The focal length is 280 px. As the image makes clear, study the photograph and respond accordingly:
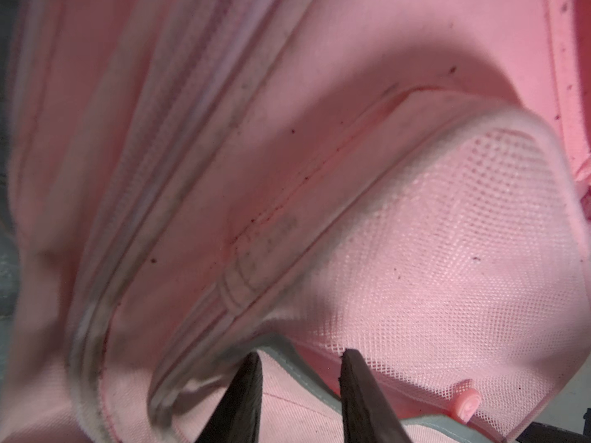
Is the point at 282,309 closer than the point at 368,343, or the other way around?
the point at 282,309

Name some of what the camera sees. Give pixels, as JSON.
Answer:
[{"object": "grey-edged mesh pocket", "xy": [444, 256]}]

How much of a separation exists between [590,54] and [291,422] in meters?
0.152

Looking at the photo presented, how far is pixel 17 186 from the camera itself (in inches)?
3.53

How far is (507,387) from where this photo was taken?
15.6cm

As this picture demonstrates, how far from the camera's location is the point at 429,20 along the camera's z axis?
6.1 cm

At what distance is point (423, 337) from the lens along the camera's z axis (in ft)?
0.389

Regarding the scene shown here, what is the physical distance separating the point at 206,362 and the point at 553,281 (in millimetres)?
143

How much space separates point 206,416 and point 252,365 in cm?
3.2

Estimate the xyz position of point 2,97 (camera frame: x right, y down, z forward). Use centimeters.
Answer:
(-8.5, -3.4, 8.2)

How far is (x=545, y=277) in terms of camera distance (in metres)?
0.115

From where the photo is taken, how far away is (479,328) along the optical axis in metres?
0.125

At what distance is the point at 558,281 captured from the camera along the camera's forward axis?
11.8cm

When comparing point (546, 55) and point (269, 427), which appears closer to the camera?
point (546, 55)

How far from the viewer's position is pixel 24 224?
3.67 inches

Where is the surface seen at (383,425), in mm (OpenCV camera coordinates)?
(20, 43, 65)

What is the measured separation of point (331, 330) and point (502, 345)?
98 mm
